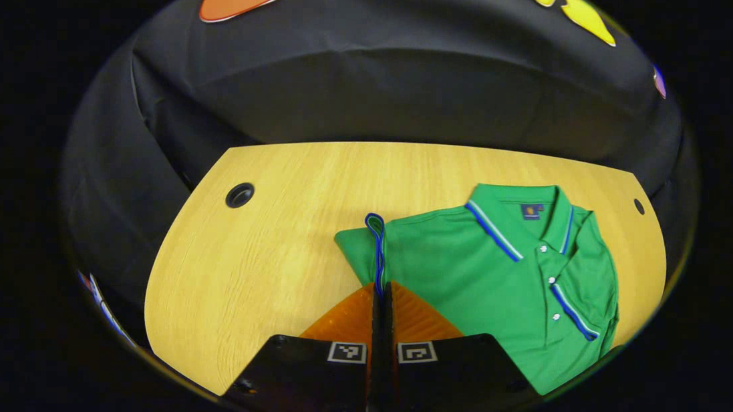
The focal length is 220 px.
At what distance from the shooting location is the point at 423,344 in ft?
0.226

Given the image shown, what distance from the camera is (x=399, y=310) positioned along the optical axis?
0.365 ft

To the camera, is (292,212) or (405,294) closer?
(405,294)

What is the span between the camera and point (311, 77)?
271 millimetres

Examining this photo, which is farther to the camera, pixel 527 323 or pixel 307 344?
pixel 527 323

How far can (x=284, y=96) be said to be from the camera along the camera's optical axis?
30.3 cm

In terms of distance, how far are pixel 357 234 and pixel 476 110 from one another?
286 mm

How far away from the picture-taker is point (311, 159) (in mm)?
348

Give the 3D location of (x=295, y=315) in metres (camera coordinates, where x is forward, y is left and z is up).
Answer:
(0.190, 0.077, -0.131)

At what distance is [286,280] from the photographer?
21.7cm

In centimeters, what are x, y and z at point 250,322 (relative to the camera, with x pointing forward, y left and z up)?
(18.3, 13.6, -15.0)

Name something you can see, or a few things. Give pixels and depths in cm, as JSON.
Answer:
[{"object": "sleeve", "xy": [369, 248], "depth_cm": 21.5}]

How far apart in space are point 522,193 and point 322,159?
31.8 centimetres

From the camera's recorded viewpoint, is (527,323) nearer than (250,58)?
Yes

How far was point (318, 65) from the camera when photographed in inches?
9.89

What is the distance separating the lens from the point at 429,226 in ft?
0.780

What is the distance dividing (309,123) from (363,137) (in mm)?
106

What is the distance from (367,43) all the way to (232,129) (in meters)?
0.347
